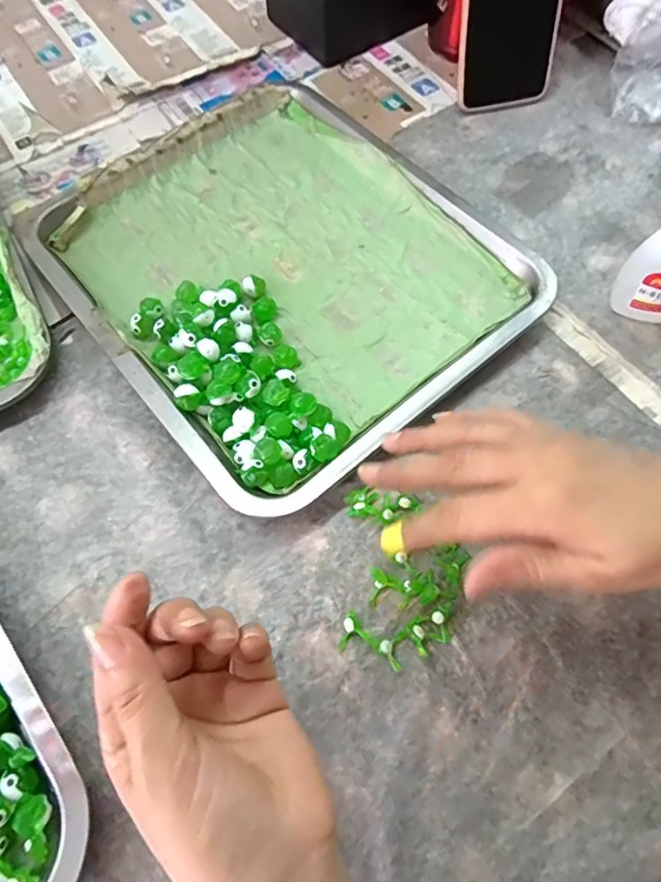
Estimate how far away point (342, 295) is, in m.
0.361
